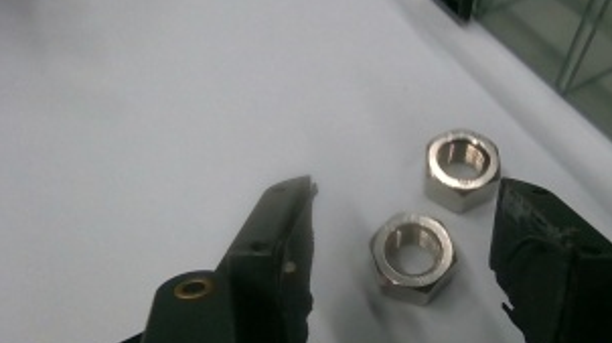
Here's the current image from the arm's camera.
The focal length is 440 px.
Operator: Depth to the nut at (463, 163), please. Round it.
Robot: 14 cm.
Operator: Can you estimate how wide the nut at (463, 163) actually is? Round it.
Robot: 2 cm.
